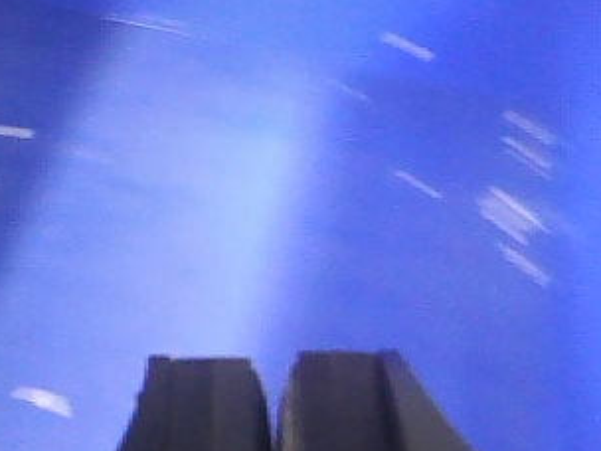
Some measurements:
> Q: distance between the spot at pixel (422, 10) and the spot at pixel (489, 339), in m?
roughly 0.175 metres
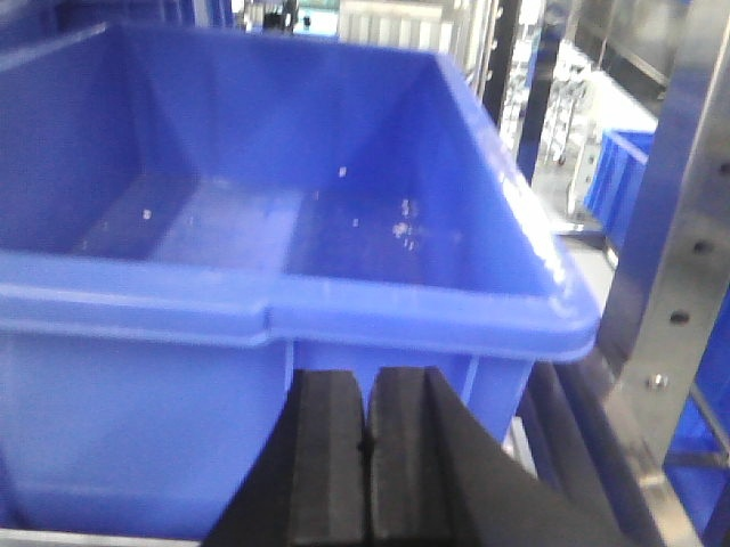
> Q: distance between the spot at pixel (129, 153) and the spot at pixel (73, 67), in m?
roughly 0.128 metres
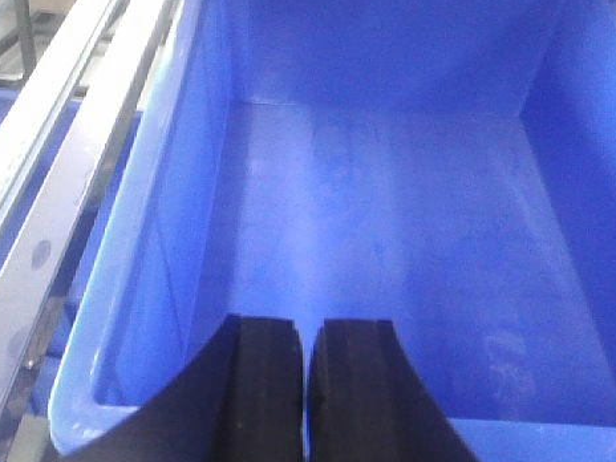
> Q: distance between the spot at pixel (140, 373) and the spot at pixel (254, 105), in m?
roughly 0.400 metres
